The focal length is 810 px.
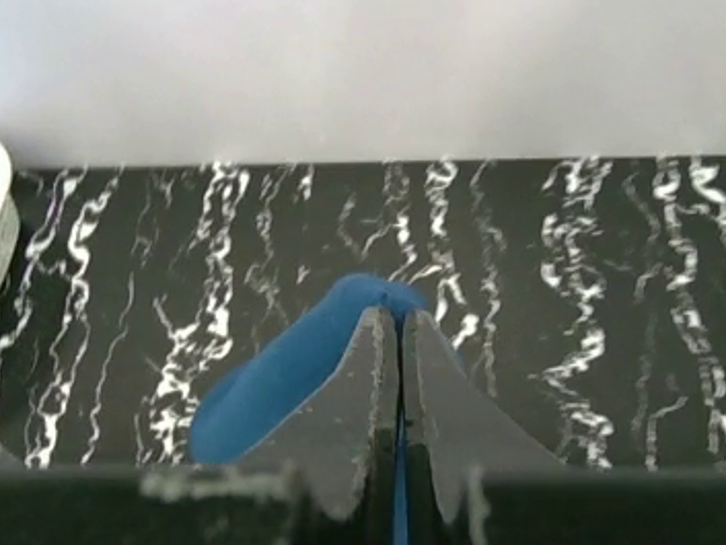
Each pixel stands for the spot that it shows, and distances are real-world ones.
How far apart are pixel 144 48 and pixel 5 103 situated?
0.166 meters

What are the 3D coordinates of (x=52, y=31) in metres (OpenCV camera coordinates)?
(-0.259, -0.202, 0.676)

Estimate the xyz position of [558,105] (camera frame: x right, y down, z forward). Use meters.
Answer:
(0.180, -0.153, 0.724)

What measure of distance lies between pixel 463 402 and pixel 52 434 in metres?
0.656

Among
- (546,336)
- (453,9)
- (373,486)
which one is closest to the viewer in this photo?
(373,486)

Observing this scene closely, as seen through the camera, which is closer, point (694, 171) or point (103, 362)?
point (103, 362)

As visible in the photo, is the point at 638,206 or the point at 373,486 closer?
the point at 373,486

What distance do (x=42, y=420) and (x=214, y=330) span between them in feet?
0.519

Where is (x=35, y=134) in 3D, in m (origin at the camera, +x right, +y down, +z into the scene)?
(-0.318, -0.135, 0.795)

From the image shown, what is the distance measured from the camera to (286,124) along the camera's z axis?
2.510ft

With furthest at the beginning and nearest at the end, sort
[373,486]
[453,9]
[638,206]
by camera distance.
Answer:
[638,206], [453,9], [373,486]

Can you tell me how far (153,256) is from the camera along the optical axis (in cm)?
77.2

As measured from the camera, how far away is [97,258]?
776 mm

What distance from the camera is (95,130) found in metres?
0.784

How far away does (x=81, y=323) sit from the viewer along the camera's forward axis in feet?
2.426

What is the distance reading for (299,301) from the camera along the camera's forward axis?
2.397ft

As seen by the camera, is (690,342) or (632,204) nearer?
(690,342)

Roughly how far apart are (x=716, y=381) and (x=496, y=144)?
29.5 centimetres

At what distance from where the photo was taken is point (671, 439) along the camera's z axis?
0.632 meters

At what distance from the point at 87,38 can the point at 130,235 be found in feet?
0.634

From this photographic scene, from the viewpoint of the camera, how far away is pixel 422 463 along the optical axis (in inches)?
3.18

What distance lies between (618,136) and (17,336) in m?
0.584

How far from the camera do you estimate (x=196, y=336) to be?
722 millimetres
